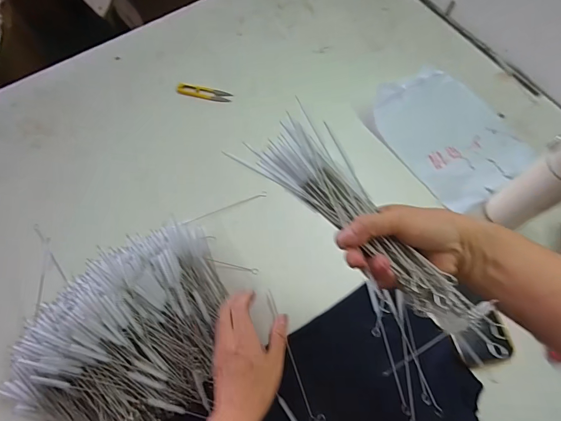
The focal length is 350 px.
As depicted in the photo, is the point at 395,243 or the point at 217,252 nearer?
the point at 395,243

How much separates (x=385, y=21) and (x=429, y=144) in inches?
11.88

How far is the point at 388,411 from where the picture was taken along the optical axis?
500 millimetres

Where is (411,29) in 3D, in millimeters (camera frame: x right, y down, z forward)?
(270, -377, 747)

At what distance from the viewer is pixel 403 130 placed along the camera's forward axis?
66.7 cm

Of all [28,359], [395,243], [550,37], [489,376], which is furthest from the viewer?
[550,37]

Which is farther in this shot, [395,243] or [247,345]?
[247,345]

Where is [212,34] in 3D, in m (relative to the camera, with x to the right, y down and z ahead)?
(-0.152, -0.390, 0.759)

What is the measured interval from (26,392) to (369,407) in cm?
48.8

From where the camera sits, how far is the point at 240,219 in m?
0.603

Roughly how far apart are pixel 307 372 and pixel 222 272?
19.9 cm

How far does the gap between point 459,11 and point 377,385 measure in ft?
2.473

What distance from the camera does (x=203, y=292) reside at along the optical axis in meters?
0.527

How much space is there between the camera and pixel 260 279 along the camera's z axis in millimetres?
569

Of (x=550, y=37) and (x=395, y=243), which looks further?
(x=550, y=37)

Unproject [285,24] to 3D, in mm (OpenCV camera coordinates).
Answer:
(9, -413, 773)

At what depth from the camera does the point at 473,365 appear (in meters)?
0.526

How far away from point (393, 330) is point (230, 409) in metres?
0.304

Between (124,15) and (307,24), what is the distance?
765mm

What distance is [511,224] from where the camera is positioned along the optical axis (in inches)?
22.69

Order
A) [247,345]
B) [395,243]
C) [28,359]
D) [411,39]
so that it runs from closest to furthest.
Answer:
[395,243] < [247,345] < [28,359] < [411,39]

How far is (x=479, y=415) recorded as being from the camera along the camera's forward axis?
0.498m

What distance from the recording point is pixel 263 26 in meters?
0.769
